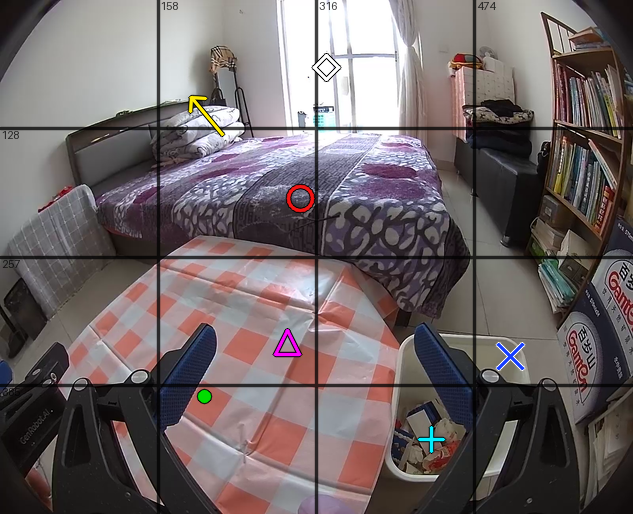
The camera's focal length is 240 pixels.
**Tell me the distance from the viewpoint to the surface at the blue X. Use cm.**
It's 28.8 centimetres away.

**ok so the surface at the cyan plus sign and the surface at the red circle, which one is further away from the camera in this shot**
The surface at the red circle is the more distant one.

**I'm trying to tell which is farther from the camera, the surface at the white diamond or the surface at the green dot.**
Probably the surface at the white diamond.

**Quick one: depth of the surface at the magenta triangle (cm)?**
That's 35.4 centimetres.

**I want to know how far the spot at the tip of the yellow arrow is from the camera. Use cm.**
Close to 188.2 centimetres.

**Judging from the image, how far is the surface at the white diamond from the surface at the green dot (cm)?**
It comes to 293.7 centimetres.

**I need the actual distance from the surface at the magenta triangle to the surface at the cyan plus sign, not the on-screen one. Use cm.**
Around 35.5 centimetres.

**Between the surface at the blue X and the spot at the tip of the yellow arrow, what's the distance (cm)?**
About 292.5 centimetres.

